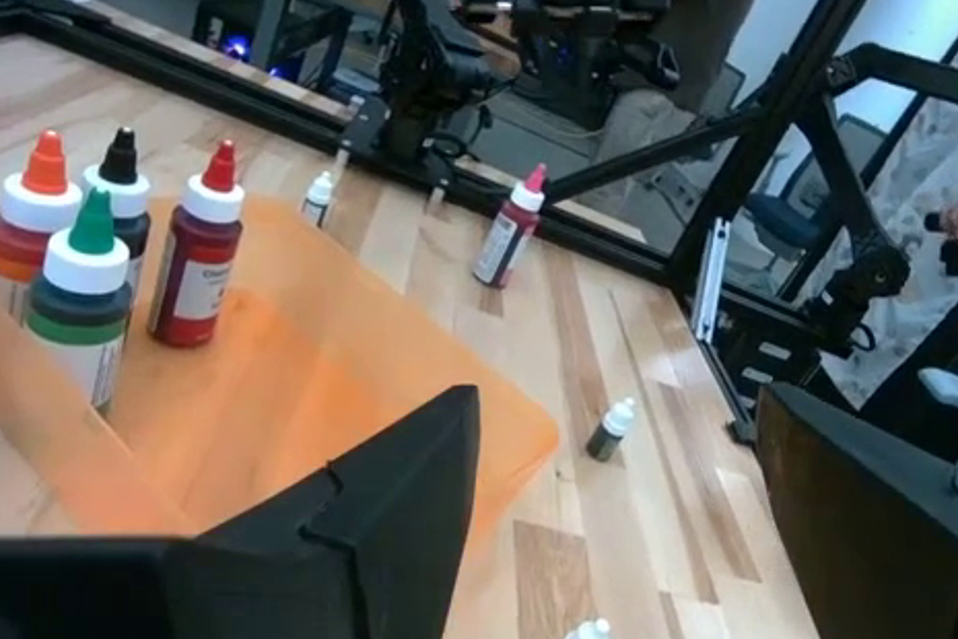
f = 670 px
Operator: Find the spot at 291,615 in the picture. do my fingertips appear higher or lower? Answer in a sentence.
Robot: In the picture, the fingertips appear higher than the spot at 291,615.
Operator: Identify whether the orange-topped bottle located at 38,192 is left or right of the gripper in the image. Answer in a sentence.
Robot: With the gripper as reference, the orange-topped bottle located at 38,192 sits to the left.
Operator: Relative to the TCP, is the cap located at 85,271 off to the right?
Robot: no
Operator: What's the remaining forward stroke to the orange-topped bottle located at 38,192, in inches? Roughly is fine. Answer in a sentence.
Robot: Counting only the direction the gripper points, the orange-topped bottle located at 38,192 is ahead of the jaw tips by 7 inches.
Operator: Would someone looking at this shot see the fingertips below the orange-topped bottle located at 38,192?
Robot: Yes.
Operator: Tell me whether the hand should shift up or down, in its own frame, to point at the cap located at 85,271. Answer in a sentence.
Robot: In the end effector's frame, pointing straight at the cap located at 85,271 requires the gripper to move down.
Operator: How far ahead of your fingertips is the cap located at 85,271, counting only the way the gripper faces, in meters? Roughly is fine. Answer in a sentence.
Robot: The approach-axis offset between the TCP and the cap located at 85,271 is 0.15 meters.
